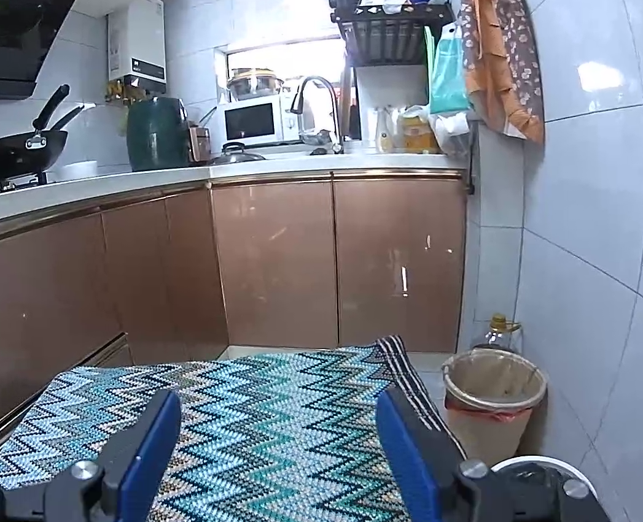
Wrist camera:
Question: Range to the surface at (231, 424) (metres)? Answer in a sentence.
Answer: The depth is 0.43 m.

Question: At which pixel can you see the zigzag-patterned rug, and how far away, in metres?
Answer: (272, 496), 0.32 m

